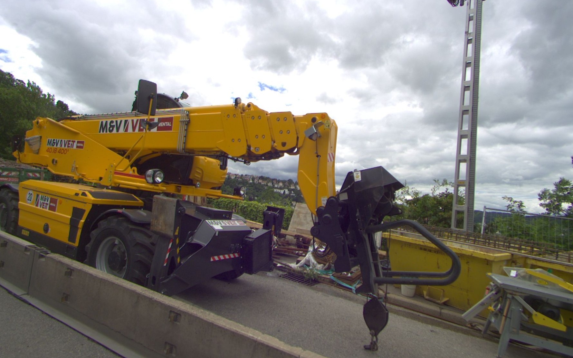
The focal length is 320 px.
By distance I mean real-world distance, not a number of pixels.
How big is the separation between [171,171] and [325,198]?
294cm

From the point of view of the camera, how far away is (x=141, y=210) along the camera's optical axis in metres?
3.96

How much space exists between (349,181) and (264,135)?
1267mm

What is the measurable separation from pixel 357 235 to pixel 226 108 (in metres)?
2.49

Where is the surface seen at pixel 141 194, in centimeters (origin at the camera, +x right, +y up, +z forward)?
(-221, -23, 480)

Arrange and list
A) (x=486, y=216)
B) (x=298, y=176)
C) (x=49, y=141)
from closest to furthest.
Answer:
(x=298, y=176) → (x=49, y=141) → (x=486, y=216)

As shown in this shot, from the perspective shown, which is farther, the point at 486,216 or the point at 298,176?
the point at 486,216

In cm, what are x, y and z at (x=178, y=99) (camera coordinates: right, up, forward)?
(-185, 131, 546)

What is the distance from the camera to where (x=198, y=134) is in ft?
14.9

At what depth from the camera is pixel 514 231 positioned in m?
8.41

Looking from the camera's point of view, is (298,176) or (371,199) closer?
(371,199)

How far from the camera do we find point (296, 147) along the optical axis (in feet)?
13.1

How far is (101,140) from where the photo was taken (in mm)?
5503

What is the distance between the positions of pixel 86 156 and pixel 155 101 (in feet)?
8.48

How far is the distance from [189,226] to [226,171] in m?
1.85

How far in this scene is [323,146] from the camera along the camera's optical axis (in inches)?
147

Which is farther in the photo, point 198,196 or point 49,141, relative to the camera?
point 49,141

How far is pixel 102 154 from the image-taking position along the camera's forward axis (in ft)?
17.4

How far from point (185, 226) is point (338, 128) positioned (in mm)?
2329

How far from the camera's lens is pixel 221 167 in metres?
5.71

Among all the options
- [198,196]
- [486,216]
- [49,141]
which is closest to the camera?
[198,196]

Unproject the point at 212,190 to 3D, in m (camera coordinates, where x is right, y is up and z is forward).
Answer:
(-1.34, -0.20, 5.70)

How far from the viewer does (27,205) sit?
4.66 m
